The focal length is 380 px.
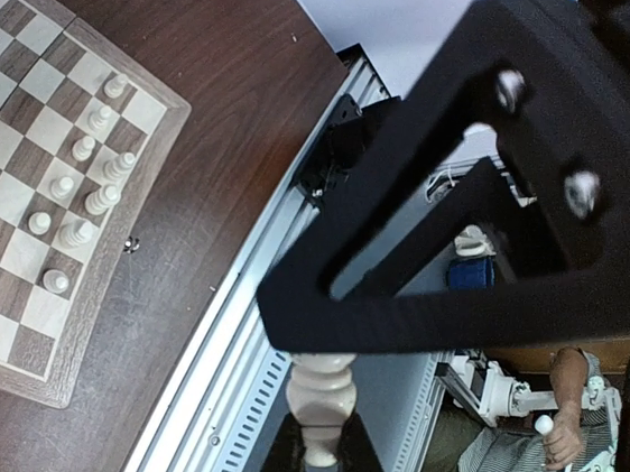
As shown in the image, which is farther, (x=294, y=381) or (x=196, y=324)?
(x=196, y=324)

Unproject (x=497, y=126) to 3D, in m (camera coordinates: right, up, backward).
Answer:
(0.034, 0.020, -0.062)

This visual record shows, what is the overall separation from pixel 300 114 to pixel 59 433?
447 millimetres

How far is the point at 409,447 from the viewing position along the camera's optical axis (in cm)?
61.0

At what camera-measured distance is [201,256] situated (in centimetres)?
35.5

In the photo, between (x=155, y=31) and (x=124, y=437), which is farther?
(x=155, y=31)

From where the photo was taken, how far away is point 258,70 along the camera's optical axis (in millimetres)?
430

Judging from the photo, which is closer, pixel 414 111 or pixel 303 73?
pixel 414 111

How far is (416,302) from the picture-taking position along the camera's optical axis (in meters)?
0.061

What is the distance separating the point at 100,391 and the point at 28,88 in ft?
0.821

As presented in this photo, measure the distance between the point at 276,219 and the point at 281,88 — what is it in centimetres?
17.2

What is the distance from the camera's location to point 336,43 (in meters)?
0.603

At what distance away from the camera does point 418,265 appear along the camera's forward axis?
0.389 ft

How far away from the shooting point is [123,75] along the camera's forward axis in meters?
0.256

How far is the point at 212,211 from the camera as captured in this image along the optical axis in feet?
1.212

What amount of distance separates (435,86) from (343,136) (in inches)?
16.88

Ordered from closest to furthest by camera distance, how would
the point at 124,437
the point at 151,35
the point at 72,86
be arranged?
the point at 72,86 → the point at 124,437 → the point at 151,35

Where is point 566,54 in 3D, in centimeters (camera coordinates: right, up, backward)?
(4.1, 2.9, -4.7)

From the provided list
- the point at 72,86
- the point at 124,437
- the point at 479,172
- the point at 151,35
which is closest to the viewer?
the point at 479,172

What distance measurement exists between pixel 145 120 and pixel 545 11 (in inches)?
12.36

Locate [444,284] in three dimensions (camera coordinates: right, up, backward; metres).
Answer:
(0.266, -0.099, -0.742)

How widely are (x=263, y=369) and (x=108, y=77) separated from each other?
0.328 meters

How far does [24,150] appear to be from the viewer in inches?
8.49
